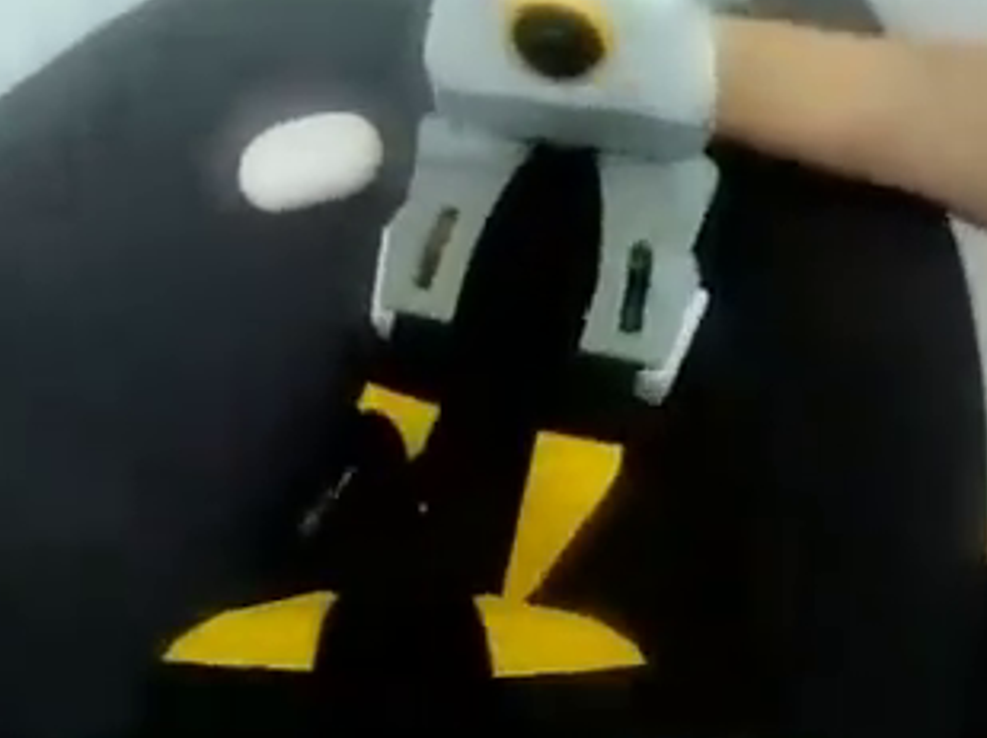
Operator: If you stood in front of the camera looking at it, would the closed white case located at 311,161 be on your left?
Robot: no
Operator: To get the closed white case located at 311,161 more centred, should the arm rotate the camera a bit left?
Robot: yes
